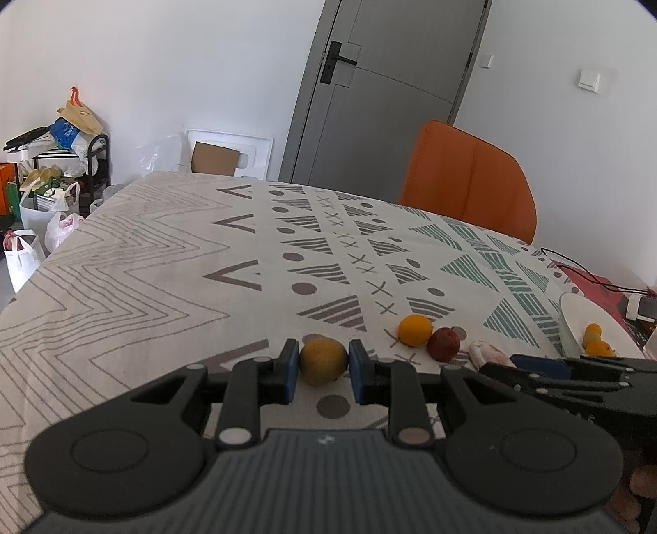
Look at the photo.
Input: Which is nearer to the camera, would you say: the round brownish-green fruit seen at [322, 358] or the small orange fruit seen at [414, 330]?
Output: The round brownish-green fruit.
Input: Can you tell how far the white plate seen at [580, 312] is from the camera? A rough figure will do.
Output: About 29 cm.
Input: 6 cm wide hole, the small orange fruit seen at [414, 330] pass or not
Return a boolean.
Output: True
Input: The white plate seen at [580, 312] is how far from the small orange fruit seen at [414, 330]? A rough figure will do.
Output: About 28 cm.
